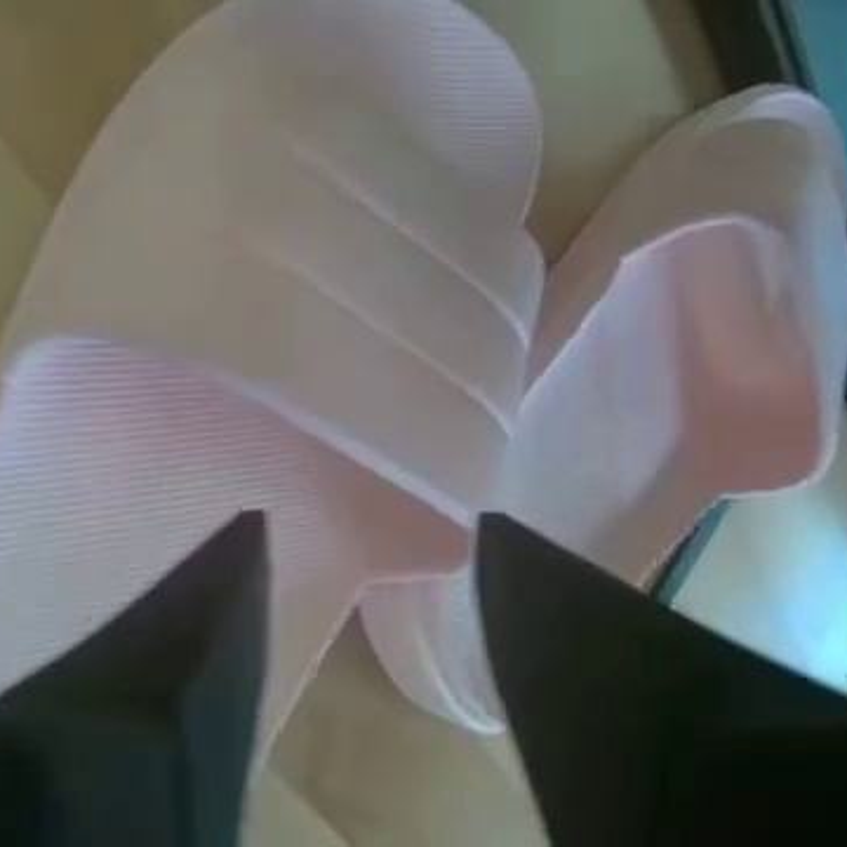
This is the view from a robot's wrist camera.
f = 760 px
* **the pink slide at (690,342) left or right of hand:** right
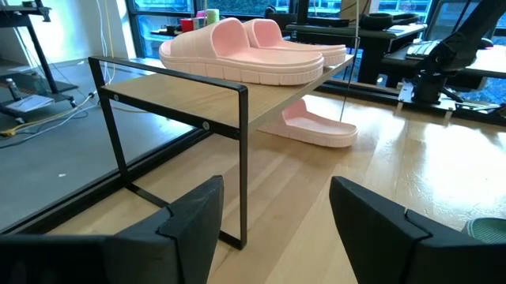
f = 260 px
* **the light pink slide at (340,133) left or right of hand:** right
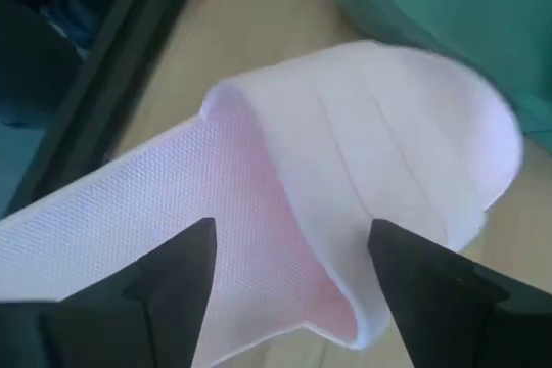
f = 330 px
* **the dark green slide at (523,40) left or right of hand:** right
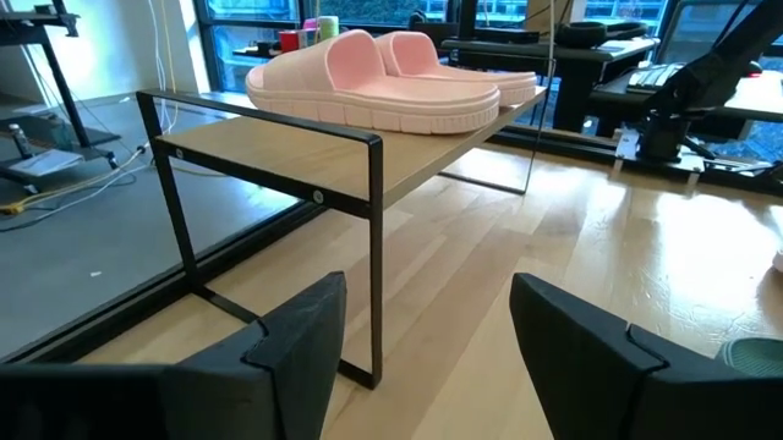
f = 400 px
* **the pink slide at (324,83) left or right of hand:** left
